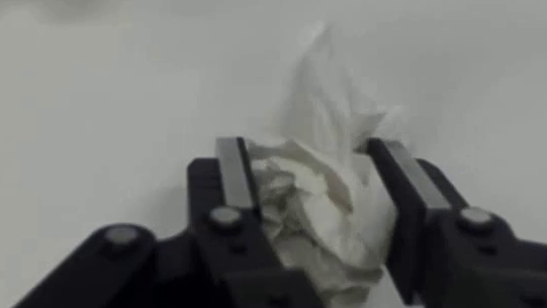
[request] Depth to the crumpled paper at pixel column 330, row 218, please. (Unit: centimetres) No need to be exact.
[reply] Approx. 16 cm
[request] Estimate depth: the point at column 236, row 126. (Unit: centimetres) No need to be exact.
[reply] Approx. 17 cm
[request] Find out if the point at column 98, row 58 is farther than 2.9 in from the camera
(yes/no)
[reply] Yes
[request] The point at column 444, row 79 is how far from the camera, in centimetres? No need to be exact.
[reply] Approx. 18 cm
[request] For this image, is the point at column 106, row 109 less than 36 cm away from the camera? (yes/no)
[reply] Yes
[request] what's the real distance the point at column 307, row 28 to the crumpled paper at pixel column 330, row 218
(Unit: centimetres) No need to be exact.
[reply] Approx. 5 cm
